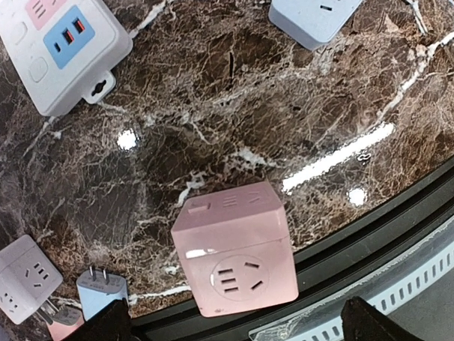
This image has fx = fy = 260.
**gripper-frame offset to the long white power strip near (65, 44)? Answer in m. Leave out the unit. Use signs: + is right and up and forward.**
[-0.111, 0.116, 0.087]

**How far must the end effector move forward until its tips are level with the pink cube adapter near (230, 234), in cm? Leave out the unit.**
4.0

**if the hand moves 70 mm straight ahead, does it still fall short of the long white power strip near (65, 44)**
Yes.

